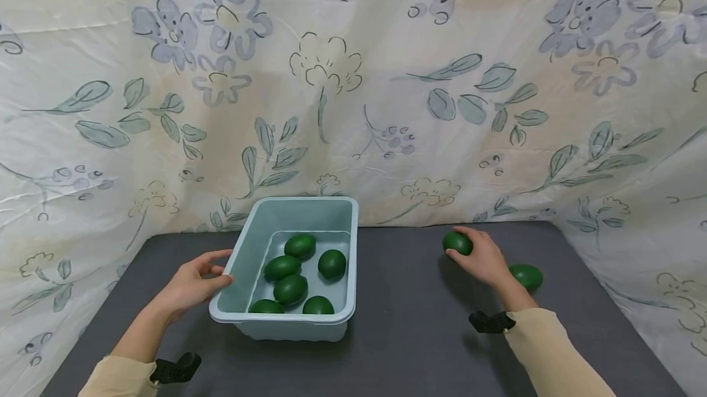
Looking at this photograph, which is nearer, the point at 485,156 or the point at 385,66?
the point at 385,66

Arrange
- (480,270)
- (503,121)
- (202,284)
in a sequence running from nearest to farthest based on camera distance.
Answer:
1. (202,284)
2. (480,270)
3. (503,121)

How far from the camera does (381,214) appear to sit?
2.327ft

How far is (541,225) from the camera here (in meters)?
0.76

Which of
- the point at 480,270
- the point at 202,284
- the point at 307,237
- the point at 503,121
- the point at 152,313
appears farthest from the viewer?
the point at 307,237

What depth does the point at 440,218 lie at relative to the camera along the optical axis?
72.7 centimetres

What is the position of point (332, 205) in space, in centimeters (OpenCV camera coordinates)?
(-4.4, 1.7, 62.8)

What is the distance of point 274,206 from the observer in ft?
2.09

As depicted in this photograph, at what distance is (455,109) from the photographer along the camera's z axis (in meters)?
0.53

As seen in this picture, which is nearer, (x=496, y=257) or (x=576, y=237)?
(x=496, y=257)

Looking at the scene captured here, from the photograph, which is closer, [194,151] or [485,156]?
[194,151]

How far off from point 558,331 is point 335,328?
330 mm

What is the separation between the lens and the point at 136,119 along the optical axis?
50.1 cm

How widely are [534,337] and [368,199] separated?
0.39 metres

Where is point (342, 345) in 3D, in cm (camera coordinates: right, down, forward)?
(-1.9, 28.5, 53.2)

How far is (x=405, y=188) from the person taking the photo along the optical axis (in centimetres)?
65.3

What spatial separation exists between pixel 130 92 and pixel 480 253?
0.63 metres

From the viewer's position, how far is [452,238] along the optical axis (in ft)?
1.96

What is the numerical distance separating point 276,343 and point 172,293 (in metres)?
0.22

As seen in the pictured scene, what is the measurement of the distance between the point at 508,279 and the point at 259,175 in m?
0.48

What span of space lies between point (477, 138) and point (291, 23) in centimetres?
37.2

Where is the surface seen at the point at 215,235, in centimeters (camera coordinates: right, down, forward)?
(-34.9, 10.4, 76.9)

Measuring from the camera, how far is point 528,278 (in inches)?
23.05
